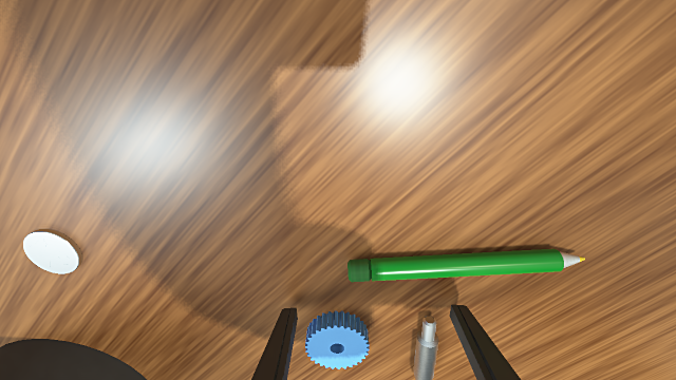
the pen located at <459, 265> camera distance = 10.4 centimetres
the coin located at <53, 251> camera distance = 11.0 centimetres
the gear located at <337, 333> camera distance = 11.9 centimetres
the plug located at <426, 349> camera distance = 12.1 centimetres
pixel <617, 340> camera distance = 13.0 centimetres
